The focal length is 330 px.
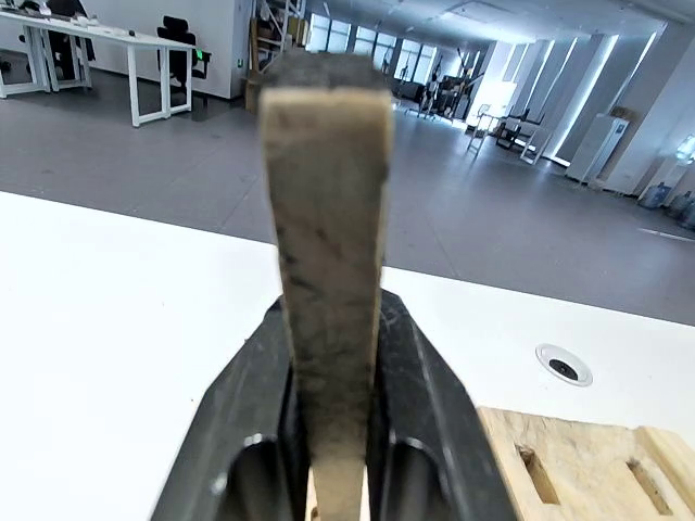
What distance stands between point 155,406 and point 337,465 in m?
0.213

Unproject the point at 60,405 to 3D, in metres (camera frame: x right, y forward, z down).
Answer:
(-0.192, 0.218, 0.085)

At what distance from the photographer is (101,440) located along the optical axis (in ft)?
0.678

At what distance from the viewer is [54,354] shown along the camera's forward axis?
247 mm

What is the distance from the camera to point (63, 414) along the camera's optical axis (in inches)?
8.42

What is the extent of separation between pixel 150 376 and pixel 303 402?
0.242m

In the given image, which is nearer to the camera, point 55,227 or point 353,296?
point 353,296

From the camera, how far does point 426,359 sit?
63mm

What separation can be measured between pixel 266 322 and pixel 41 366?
10.64 inches

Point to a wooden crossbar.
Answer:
(326, 238)

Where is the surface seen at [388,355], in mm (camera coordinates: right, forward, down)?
(7, 63, 15)

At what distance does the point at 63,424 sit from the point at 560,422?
0.361 m

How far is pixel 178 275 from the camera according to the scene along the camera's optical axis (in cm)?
35.3

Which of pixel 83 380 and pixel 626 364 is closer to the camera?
pixel 83 380

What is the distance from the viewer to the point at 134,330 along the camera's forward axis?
0.282 m

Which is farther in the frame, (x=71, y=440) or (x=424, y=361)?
(x=71, y=440)

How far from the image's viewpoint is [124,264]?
1.141ft

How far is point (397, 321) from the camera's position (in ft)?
0.231
